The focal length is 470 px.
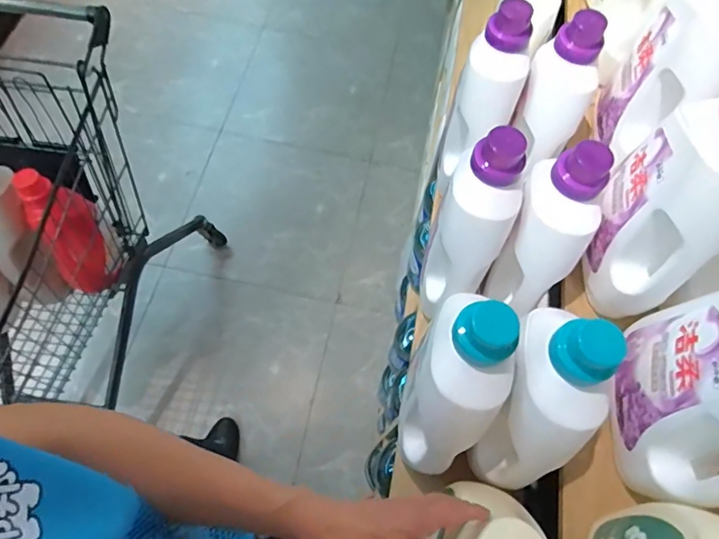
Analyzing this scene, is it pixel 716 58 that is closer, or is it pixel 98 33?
pixel 716 58

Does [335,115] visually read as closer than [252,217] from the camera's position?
No

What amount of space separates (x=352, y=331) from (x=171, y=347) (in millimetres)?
591

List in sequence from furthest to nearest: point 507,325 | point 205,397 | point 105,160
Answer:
point 205,397 > point 105,160 > point 507,325

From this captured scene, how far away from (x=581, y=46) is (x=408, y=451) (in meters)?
0.646

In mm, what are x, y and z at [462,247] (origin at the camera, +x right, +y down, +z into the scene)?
(143, -30, 653)

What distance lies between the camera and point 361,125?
6.333 ft

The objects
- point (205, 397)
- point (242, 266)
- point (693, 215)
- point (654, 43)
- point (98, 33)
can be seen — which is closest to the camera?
point (693, 215)

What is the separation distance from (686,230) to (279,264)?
4.274ft

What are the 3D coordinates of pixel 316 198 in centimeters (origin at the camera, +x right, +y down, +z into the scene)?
(-16.5, -27.0, 178.3)

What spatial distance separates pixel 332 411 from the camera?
56.43 inches

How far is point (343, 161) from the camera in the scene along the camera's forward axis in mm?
1855

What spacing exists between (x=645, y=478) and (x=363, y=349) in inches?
39.91

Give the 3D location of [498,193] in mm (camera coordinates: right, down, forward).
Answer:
(182, -100, 616)

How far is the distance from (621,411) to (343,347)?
3.319ft

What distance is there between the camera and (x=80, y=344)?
1.086 m

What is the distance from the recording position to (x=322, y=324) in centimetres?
157.3

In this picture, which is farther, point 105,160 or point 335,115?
point 335,115

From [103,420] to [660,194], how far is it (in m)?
0.616

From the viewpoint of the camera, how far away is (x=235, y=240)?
5.638 ft

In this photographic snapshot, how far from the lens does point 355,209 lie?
5.774 ft

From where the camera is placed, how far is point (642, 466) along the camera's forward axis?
1.821 feet

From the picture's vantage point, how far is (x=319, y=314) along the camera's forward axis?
1.583m
